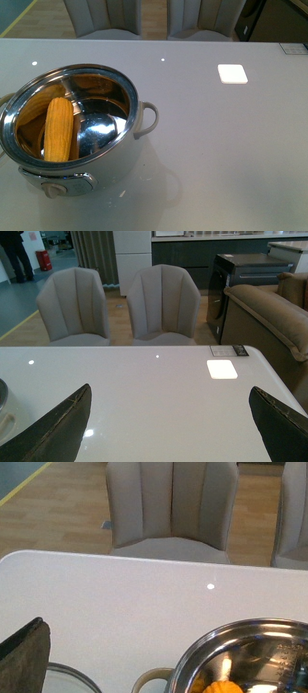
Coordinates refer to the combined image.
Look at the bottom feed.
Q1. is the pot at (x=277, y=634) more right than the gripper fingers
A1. yes

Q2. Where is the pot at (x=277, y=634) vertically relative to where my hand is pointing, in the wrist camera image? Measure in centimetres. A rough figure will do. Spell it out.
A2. down: twenty-one centimetres

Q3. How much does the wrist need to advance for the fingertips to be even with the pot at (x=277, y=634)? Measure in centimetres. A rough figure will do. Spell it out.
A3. twenty-four centimetres

